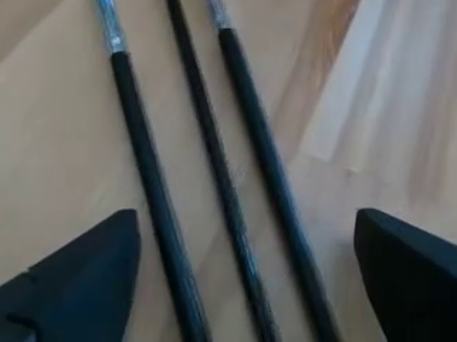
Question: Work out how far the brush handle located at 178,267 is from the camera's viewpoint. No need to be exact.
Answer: about 11 cm

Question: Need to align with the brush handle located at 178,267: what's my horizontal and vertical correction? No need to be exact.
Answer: left 2 cm, down 1 cm

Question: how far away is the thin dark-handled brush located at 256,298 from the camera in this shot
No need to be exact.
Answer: about 10 cm

